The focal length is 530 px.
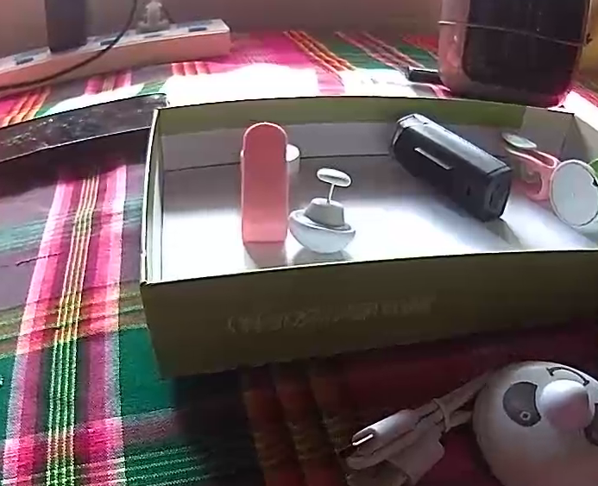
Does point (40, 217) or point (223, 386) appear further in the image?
point (40, 217)

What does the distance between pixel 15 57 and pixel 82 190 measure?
319 mm

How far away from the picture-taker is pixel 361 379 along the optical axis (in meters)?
0.158

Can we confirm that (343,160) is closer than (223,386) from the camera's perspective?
No

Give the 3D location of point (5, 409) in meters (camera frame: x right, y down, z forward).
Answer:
(-0.096, 0.046, 0.146)

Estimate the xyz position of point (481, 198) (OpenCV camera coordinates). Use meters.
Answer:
(0.080, -0.022, 0.228)

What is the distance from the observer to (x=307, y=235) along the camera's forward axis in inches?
7.73

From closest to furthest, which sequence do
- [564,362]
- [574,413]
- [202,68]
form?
[574,413], [564,362], [202,68]

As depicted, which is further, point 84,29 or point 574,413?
point 84,29

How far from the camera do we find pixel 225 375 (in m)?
0.159

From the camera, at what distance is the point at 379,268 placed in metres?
0.144

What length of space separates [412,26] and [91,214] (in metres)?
0.572

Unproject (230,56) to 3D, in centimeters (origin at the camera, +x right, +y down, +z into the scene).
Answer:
(-6.8, -18.1, 48.8)

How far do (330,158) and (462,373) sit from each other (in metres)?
0.153

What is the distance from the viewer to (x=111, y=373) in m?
0.159

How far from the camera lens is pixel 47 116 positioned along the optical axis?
1.078 feet

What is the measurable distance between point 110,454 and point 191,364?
1.39 inches

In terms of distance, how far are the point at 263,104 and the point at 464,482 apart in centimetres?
20.0

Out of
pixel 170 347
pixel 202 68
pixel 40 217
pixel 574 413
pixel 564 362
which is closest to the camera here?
pixel 574 413

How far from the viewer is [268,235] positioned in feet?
0.675

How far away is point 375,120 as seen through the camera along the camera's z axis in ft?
0.910

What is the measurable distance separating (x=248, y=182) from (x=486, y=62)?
267mm

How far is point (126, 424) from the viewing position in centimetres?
14.3
